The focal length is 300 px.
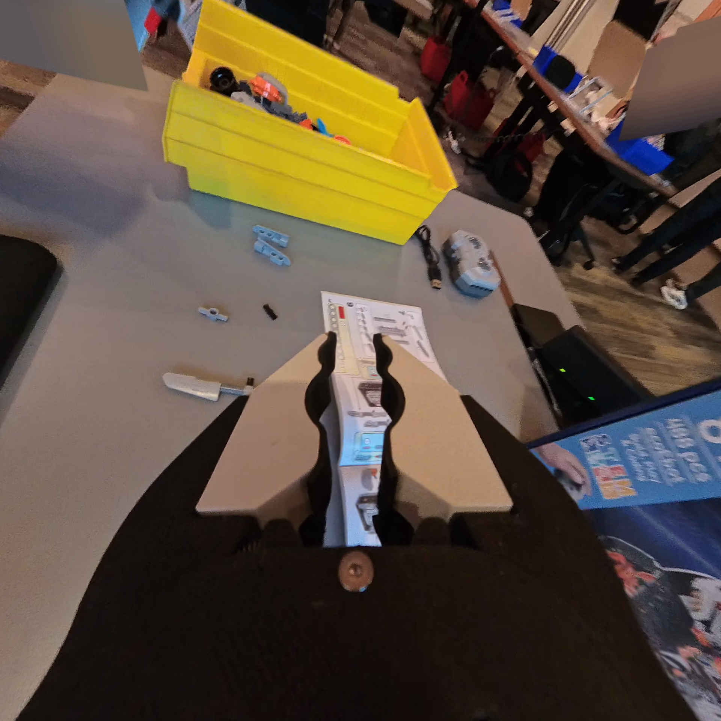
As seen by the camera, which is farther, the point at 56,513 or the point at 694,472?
the point at 694,472

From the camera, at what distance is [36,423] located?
0.18 m

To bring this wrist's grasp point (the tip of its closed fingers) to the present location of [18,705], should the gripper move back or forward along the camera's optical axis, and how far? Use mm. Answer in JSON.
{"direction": "back", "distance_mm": 19}

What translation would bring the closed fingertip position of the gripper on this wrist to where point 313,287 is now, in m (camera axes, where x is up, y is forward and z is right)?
(0.065, 0.171, -0.048)

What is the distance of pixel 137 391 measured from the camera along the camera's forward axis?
21.2cm

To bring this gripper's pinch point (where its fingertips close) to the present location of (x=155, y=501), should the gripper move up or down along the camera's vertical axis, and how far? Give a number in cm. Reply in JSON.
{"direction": "down", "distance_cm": 4.3}

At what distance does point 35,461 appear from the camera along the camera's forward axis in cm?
17.5

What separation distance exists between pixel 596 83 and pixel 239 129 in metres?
2.50

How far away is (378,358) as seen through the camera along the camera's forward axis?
12.6 centimetres

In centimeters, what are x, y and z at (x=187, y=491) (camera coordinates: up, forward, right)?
(-2.9, 6.7, -3.8)

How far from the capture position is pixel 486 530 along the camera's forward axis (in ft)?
0.20

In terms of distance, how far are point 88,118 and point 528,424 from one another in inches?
22.77

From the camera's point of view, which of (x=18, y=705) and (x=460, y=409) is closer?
(x=460, y=409)

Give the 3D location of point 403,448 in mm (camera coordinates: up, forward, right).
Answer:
(-22, 77, 11)

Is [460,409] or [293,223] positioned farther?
[293,223]

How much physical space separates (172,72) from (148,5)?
84.48 inches

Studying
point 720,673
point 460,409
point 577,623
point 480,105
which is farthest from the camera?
point 480,105

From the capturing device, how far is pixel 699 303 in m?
3.40

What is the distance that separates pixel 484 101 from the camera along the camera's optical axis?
3000mm

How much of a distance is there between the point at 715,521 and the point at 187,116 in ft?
1.58

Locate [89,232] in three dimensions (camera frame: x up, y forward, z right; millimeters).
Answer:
(108, 255, -228)

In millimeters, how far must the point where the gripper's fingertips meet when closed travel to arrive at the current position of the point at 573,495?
256

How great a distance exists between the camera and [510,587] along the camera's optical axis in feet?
0.16

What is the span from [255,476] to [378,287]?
0.32 meters

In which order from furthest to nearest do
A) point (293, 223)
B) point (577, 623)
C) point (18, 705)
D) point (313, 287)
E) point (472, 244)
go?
1. point (472, 244)
2. point (293, 223)
3. point (313, 287)
4. point (18, 705)
5. point (577, 623)

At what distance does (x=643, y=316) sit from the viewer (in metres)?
2.57

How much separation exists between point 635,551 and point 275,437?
28.8 centimetres
